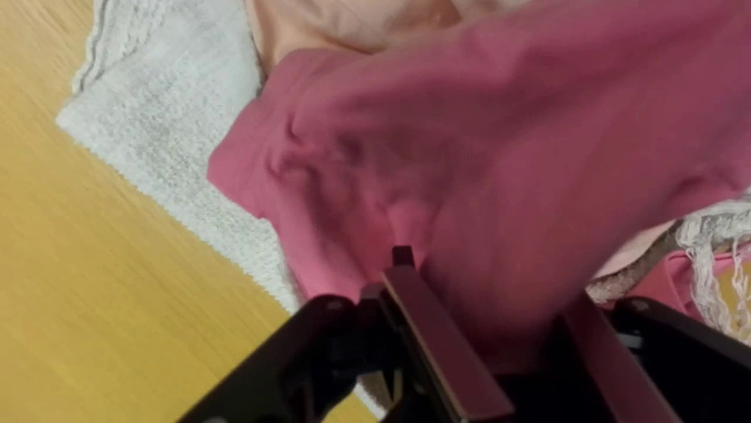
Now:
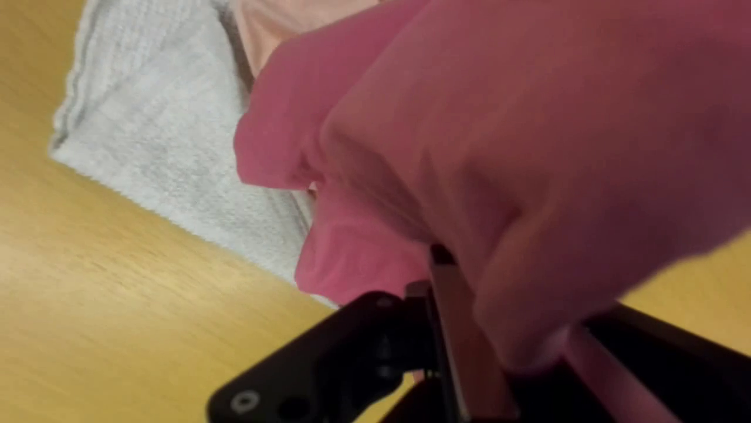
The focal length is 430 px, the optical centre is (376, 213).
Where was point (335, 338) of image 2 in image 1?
on the gripper
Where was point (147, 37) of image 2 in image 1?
[163, 0]
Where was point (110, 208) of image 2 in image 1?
[118, 182]
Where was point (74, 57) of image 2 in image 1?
[91, 15]
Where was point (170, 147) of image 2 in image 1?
[172, 130]
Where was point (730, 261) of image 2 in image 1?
out of view
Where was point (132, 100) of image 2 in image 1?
[141, 71]
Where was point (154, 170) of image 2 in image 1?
[154, 151]
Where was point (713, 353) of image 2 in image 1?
on the gripper
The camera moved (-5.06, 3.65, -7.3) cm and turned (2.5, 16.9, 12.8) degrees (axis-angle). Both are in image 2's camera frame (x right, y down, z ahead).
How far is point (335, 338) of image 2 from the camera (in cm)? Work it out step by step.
In image 1: it moves with the camera, so can't triangulate
Depth ≈ 10.0 cm
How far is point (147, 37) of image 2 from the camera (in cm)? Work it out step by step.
In image 1: (163, 0)
Lens distortion: small
Without the rotation = (163, 0) rotated by (-2.5, -16.9, -12.8) degrees = (-75, 54)
Parallax in x = -75 - 147 = -222 px
Pixels from centre = -75 - 376 = -451 px
Depth = (focal length * move right - pixels from centre * move ahead) / parallax = (430 * (-5.06) - (-451) * (-7.3)) / (-222) = (-2175.8 - 3292.3) / (-222) = -5468.1 / (-222) = 24.6 cm
